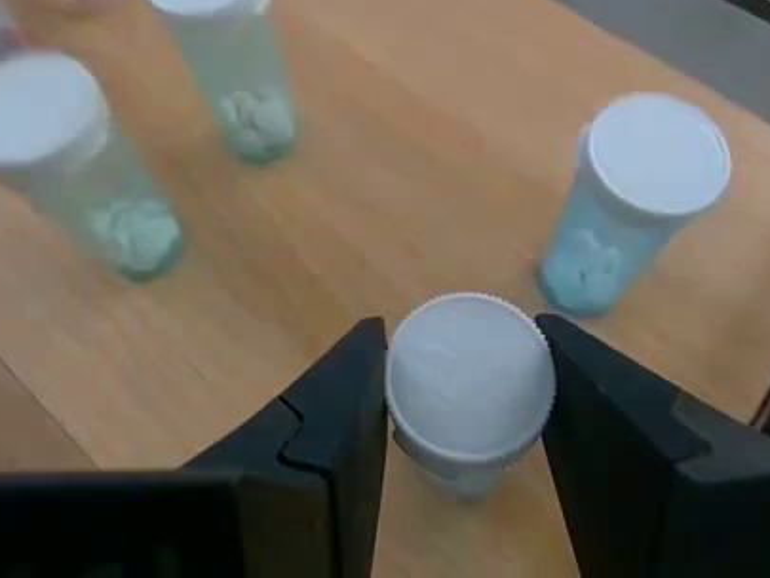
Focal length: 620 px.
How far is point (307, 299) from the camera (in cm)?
16.6
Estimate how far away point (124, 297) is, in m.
0.166
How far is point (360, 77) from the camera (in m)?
0.198
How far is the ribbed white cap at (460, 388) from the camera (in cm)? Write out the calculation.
Real span ~ 2.8 cm
Opposite edges: (402, 447), (532, 318)
Span in the image = sqrt((532 - 402)**2 + (447 - 318)**2) = 183 px
Depth = focal length * real span / span in the image = 620 * 2.8 / 183 = 9.5 cm
